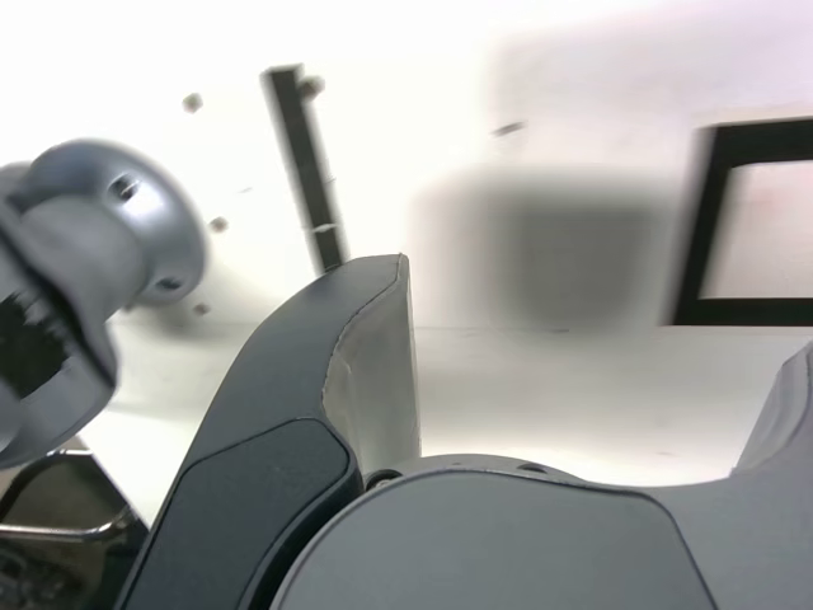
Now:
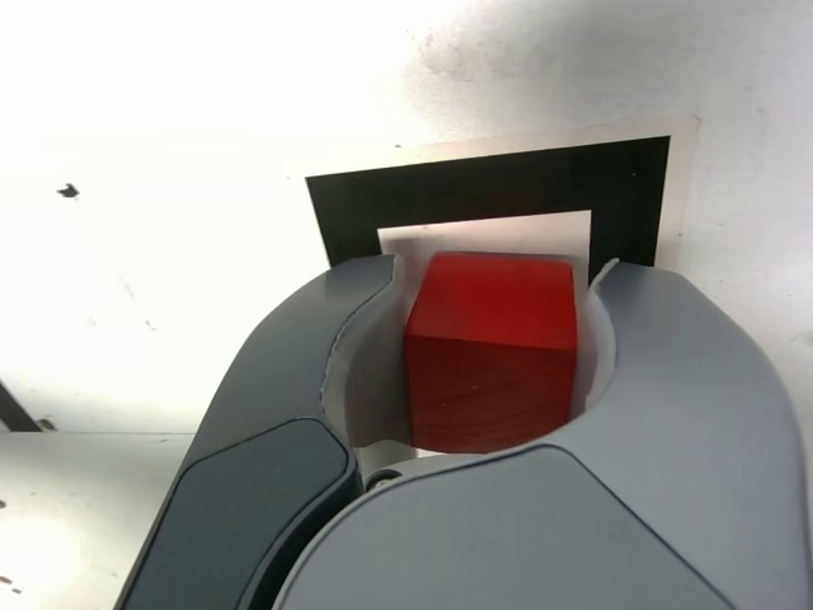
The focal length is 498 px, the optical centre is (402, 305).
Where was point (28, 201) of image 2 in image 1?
[469, 135]
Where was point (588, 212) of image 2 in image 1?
out of view
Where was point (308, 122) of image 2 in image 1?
[725, 87]
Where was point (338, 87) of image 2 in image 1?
[761, 62]
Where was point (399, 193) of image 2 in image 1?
[770, 140]
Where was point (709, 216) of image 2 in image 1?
out of view
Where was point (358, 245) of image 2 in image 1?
[719, 178]
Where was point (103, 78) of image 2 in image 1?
[583, 49]
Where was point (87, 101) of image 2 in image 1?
[561, 64]
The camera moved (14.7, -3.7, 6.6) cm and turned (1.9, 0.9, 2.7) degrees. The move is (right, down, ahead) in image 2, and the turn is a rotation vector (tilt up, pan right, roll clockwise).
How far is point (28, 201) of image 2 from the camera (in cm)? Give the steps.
Same point in image 1: (469, 135)
Lens distortion: small
With the camera's turn undone = (469, 135) rotated by (-1.9, -0.9, -2.7) degrees = (453, 151)
Parallax in x = 453 - 28 = 425 px
Pixels from centre = 453 - 402 = 51 px
Depth = (focal length * move right - pixels from centre * move ahead) / parallax = (498 * 14.7 - 51 * 6.6) / 425 = (7320.6 - 336.6) / 425 = 6984 / 425 = 16.4 cm
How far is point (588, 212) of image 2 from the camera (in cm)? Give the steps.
Same point in image 1: out of view, so can't triangulate
Depth: about 13.8 cm
